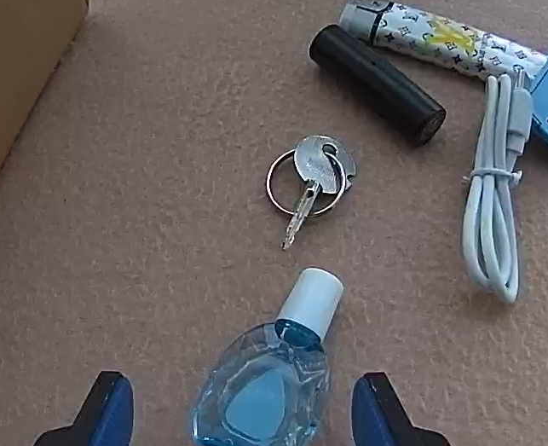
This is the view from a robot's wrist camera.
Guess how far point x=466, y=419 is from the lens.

Approximately 13.1 centimeters.

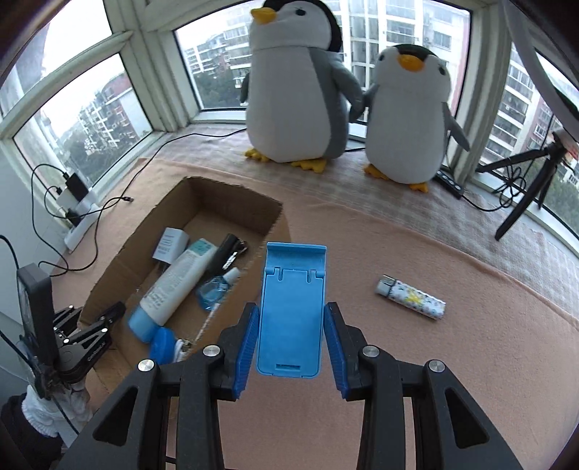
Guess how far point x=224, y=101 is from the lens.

Approximately 48.1 centimeters.

